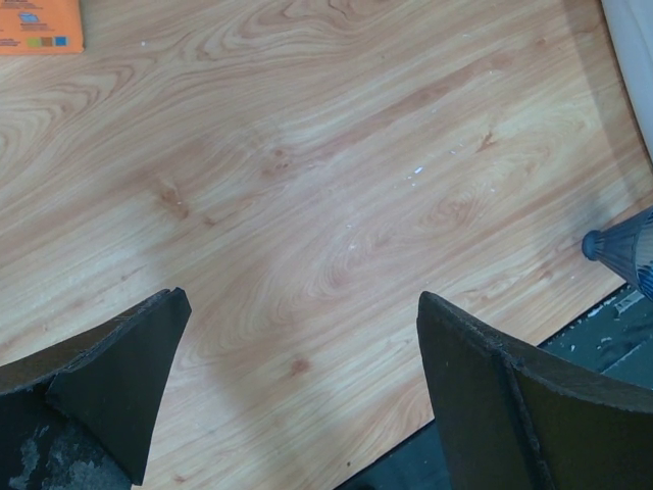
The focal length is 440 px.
I want to know how far pixel (133, 202) is from the camera. In millimeters, please. -> 322 mm
how much further back is pixel (337, 340) compared to pixel (578, 413)
In millimeters, please. -> 313 mm
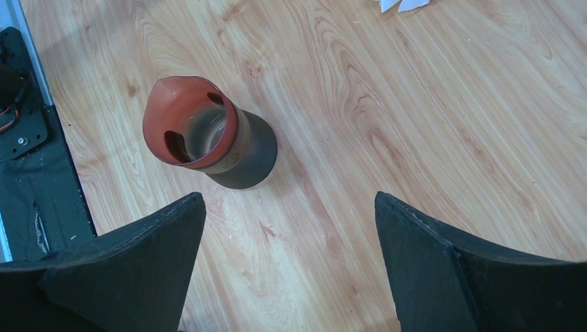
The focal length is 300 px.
I want to know how far pixel (462, 256) is from the camera. In millimeters, please. -> 73 mm
how much further back is pixel (197, 31) compared to pixel (463, 77)
In millimeters, please. -> 71 mm
